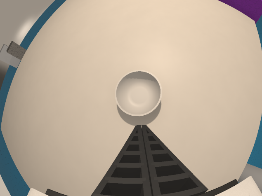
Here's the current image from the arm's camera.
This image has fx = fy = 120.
Give the depth of the bowl seen at <138, 93> relative to the camera.
A: 0.141 m B: 0.395 m C: 0.662 m D: 0.236 m
D
Give the depth of the point at <226, 30> relative to the camera.
A: 0.084 m B: 0.223 m C: 0.362 m D: 0.137 m
B
Give the depth of the point at <193, 165> relative to the camera.
A: 0.090 m B: 0.182 m
B
Give the depth of the point at <246, 82> relative to the camera.
A: 0.301 m B: 0.184 m C: 0.113 m
B
Give the depth of the point at <176, 105> relative to the camera.
A: 0.217 m B: 0.373 m
A
Give the depth of the point at <251, 131> relative to the camera.
A: 0.437 m B: 0.159 m C: 0.263 m D: 0.724 m
B
